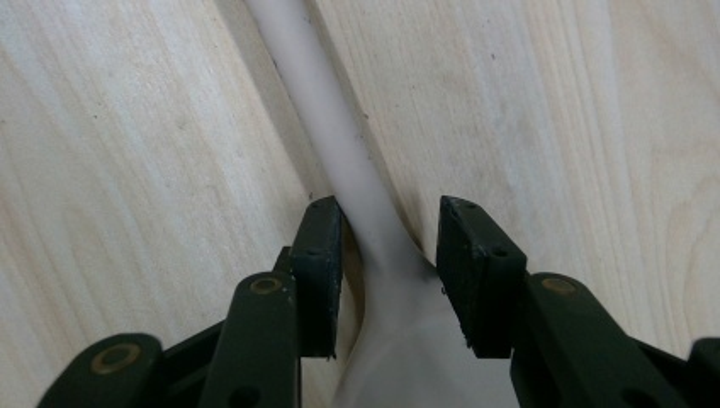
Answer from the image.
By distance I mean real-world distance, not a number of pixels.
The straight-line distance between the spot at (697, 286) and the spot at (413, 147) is 4.5 in.
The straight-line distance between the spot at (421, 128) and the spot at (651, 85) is 3.0 in.
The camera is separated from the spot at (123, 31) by 4.0 in.
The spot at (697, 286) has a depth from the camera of 5.2 in.
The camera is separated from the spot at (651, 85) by 4.7 in.
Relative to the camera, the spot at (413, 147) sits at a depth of 4.5 in.
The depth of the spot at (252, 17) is 4.0 in.
